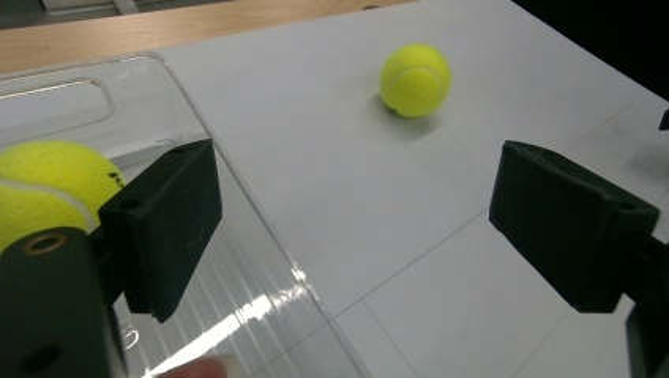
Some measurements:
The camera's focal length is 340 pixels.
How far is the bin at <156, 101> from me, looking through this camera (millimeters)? 288 millimetres
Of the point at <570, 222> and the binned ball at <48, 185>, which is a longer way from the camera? the binned ball at <48, 185>
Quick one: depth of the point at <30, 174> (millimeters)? 156 millimetres
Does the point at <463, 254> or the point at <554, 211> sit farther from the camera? the point at <463, 254>
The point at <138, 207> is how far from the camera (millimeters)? 67 millimetres
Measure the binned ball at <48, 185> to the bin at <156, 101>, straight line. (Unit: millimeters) 150 millimetres
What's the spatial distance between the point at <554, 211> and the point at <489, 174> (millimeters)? 258 millimetres
